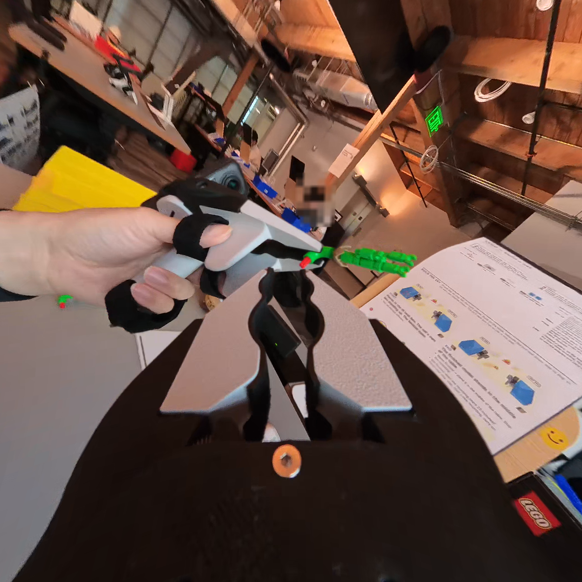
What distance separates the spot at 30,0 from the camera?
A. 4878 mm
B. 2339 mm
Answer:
B
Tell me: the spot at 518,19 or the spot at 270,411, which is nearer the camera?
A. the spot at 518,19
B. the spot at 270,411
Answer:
B
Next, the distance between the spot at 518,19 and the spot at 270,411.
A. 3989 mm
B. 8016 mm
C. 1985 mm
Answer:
A
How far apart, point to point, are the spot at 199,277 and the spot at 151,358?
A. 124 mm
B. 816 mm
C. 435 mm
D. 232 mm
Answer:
D
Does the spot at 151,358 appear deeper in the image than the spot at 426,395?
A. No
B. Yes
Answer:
B
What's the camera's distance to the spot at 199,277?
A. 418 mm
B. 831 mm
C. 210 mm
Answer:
C
